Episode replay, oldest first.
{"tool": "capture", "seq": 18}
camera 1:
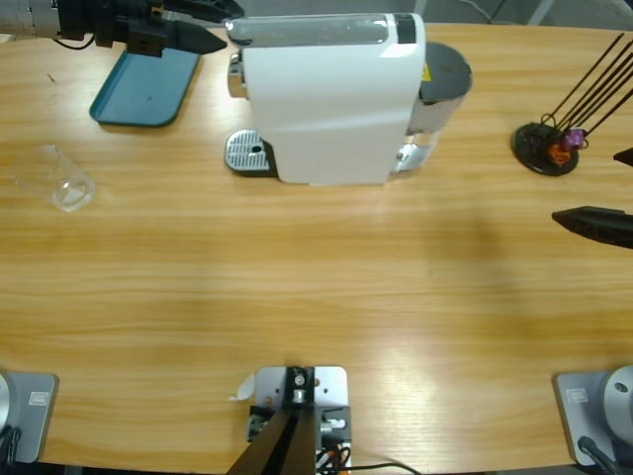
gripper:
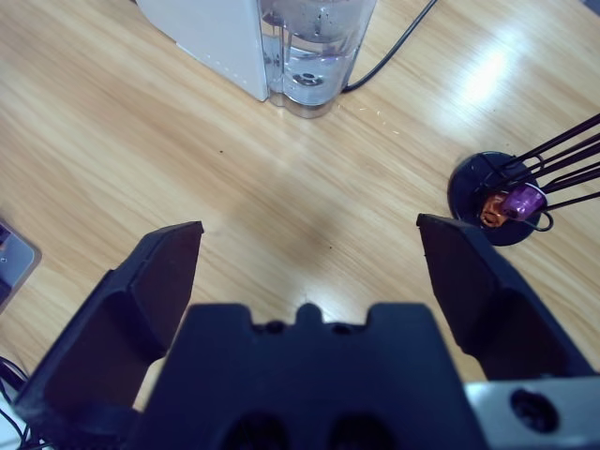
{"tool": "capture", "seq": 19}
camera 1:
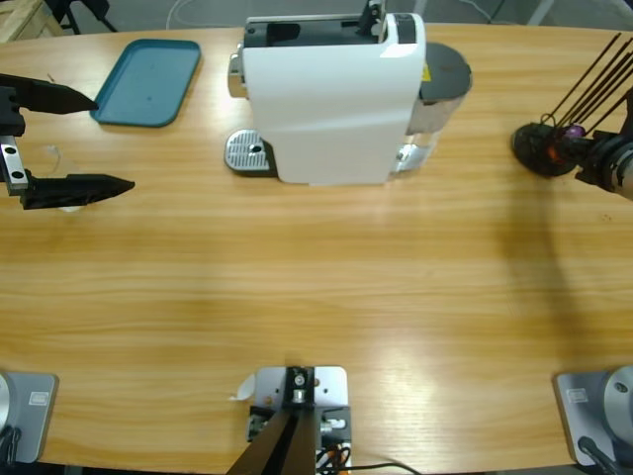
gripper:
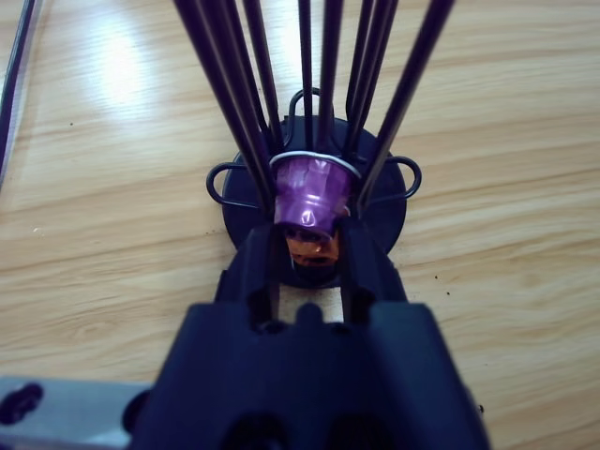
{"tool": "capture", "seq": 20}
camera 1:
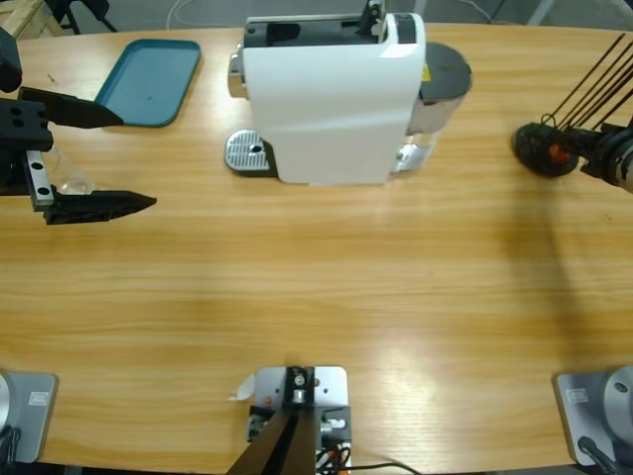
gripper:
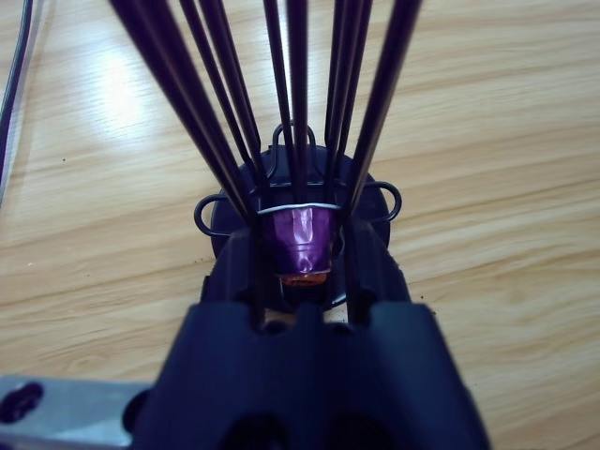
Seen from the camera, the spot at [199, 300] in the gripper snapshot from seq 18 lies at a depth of 11.3 inches.
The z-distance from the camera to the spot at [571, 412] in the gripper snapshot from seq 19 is 5.8 inches.
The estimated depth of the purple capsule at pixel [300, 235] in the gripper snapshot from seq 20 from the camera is 3.9 inches.
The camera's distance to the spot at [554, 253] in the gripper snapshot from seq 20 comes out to 6.9 inches.
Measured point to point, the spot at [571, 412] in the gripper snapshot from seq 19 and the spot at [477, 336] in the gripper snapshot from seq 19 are 2.6 inches apart.
